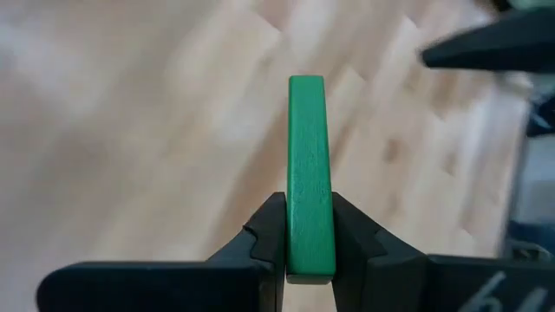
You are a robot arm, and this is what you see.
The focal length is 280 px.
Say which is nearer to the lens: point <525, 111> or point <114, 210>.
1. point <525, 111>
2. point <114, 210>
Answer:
2
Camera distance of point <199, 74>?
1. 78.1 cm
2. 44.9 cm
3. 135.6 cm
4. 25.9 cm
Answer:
4
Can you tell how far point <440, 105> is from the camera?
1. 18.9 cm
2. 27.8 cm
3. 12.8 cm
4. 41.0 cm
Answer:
4
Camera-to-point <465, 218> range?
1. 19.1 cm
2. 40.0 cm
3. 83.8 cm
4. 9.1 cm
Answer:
2
